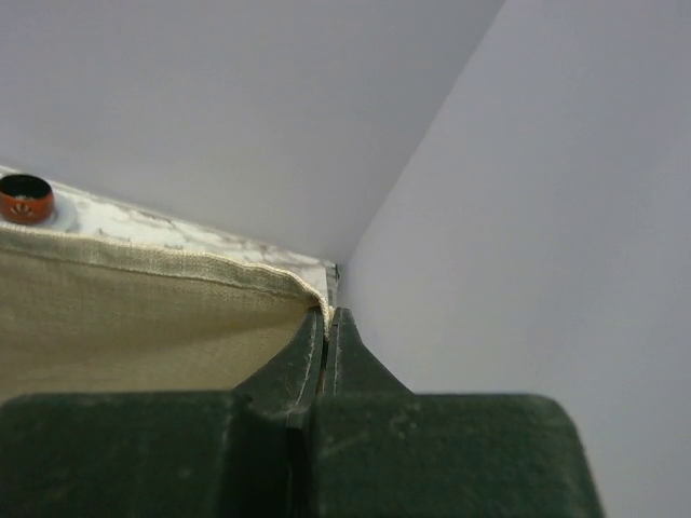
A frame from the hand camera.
The spot at (84, 159) appears at a camera distance of 790 millimetres.
The offset in depth of the spot at (335, 207) relative to the spot at (35, 337) is 752 millimetres.
Between the spot at (541, 406) and the spot at (510, 54), the one closer to the camera is the spot at (541, 406).
Seen from the camera, the spot at (545, 358) lies at a depth of 437 millimetres.
